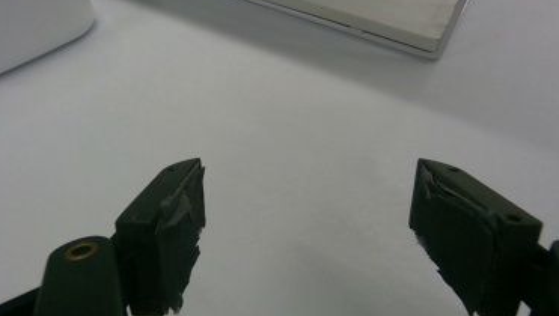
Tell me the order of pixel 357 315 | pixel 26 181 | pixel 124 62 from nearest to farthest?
pixel 357 315 < pixel 26 181 < pixel 124 62

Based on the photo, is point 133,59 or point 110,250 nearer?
point 110,250

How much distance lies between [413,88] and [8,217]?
0.244 metres

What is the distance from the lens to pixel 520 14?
0.245 meters

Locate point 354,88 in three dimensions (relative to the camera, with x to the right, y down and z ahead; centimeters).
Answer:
(4.9, -4.5, 21.1)

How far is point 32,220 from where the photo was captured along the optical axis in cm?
16.9

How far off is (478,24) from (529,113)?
86mm

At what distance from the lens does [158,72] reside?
0.228 metres

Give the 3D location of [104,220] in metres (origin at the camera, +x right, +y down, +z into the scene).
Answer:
(-0.090, 0.032, 0.168)

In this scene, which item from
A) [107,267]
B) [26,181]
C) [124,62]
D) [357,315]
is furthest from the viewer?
[124,62]

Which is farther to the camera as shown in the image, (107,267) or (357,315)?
(357,315)

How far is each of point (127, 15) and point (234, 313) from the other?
0.809ft

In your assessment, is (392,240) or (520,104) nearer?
(392,240)

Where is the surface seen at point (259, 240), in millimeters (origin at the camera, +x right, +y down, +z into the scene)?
(-9, 40, 159)

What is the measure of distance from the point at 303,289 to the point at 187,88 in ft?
0.482

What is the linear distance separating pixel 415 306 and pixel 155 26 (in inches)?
10.14

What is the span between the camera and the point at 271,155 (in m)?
0.185

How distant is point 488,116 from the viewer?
194 mm

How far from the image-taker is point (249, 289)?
0.479 feet

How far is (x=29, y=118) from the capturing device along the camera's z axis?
0.208 meters

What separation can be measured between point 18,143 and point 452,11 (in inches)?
11.22

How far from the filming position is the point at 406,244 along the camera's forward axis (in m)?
0.154

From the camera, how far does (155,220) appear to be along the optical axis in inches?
2.70
